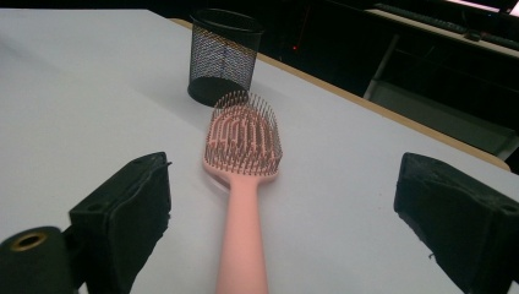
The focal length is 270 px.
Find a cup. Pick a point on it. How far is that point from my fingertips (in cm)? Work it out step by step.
Where the fingertips would meet: pixel (279, 162), depth ≈ 11.2 cm
Cup: pixel (228, 32), depth ≈ 28.4 cm
Forward = object depth - fingertip depth = 28.4 - 11.2 = 17.2 cm
Right of the fingertips ≈ -4.2 cm
Down from the fingertips ≈ -12.9 cm
Straight-line distance = √(forward² + right² + down²) = √(17.2² + (-4.2)² + (-12.9)²) = 21.9 cm
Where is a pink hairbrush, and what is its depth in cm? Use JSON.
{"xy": [242, 157], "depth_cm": 22.4}
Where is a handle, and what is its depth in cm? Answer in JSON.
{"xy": [242, 272], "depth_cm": 13.4}
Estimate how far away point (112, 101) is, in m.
0.297
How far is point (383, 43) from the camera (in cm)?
151.2
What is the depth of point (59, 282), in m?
0.047
